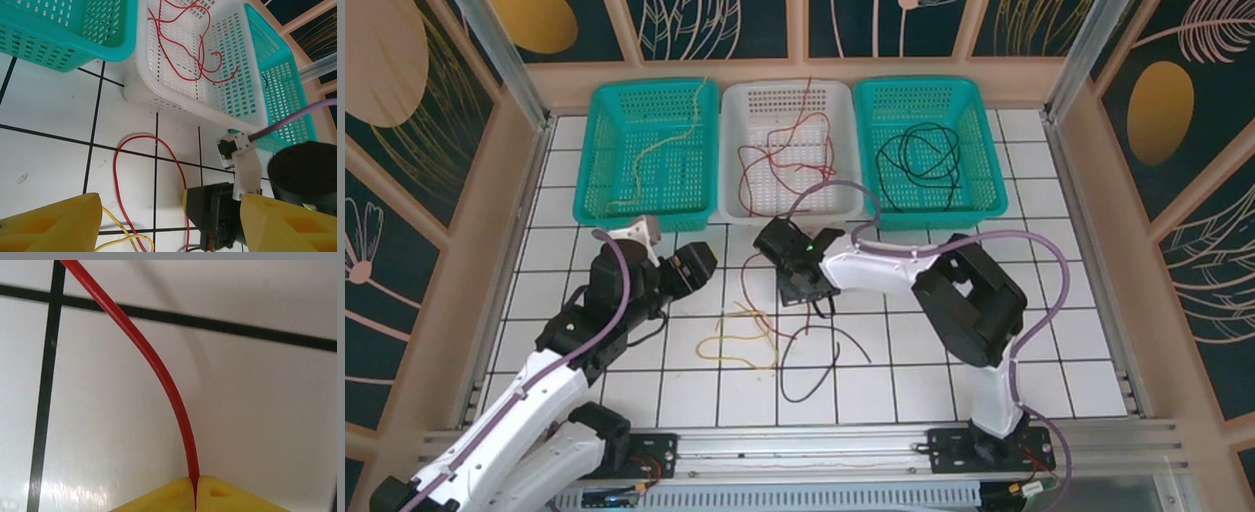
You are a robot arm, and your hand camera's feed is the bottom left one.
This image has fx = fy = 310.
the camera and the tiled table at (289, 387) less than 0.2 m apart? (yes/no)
Yes

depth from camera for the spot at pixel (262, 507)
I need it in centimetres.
7.1 cm

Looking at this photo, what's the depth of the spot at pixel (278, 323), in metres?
0.092 m

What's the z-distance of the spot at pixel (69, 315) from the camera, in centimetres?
9.6 cm

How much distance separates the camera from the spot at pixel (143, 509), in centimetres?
7.3 cm

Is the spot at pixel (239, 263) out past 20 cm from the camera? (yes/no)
No

